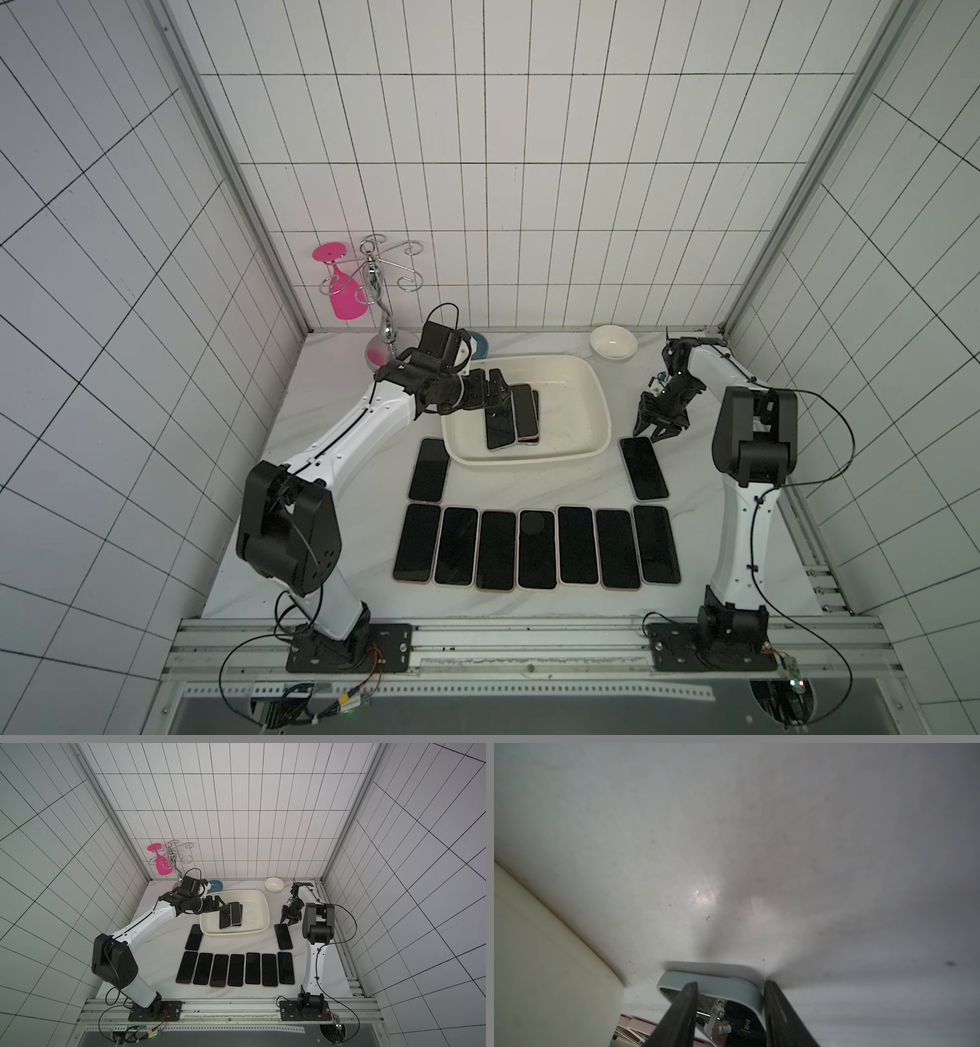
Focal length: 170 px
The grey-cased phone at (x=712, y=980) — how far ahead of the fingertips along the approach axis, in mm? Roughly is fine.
Roughly 8 mm.
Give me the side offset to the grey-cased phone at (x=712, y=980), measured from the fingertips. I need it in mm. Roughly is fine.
Left 12 mm.
